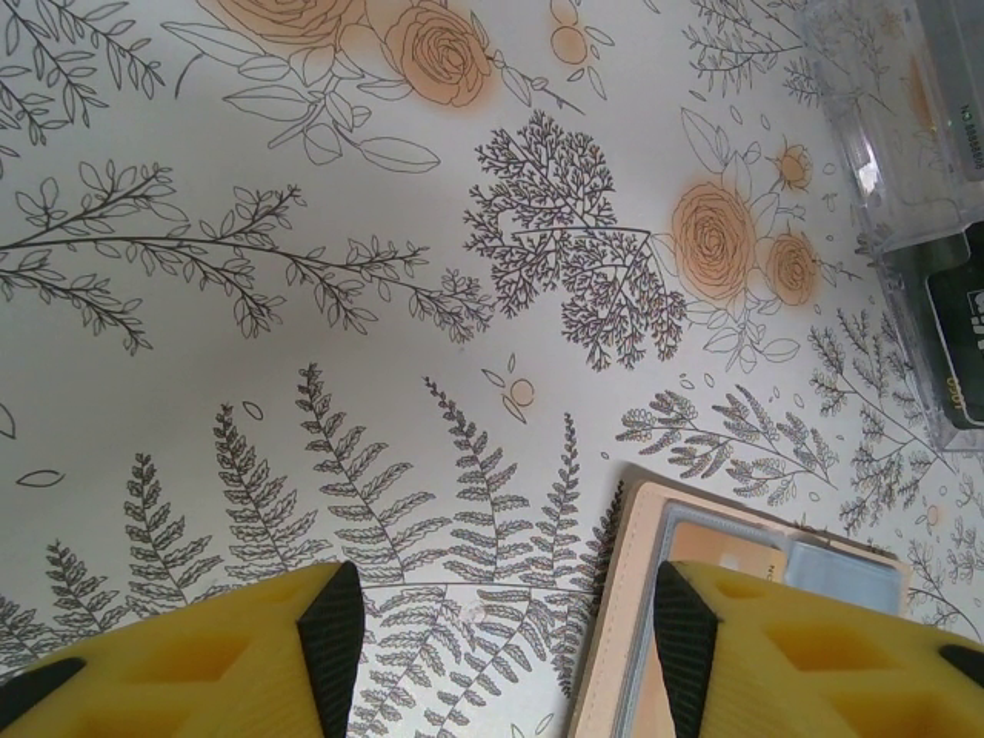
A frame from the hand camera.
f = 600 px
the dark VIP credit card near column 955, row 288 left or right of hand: right
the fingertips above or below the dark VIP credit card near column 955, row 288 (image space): below
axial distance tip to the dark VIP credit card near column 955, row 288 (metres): 0.160
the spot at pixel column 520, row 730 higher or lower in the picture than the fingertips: lower
